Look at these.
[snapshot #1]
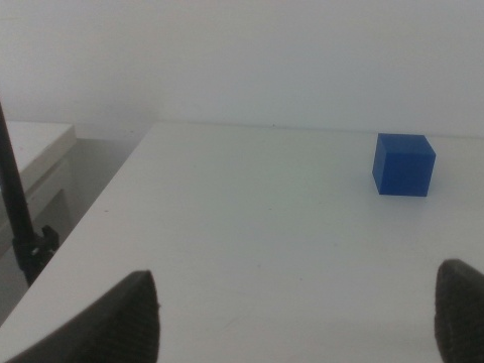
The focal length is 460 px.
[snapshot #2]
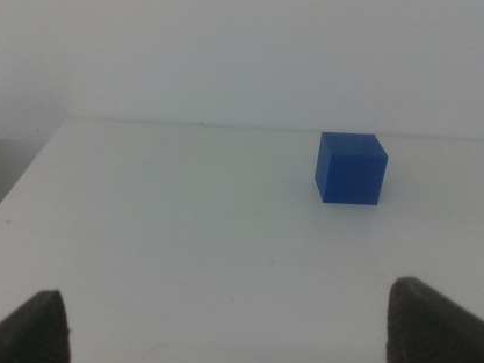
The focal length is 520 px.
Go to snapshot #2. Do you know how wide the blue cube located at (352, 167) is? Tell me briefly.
Best guess: 0.063 meters.
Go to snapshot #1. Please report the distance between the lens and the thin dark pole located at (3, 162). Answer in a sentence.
I'd estimate 0.436 meters.
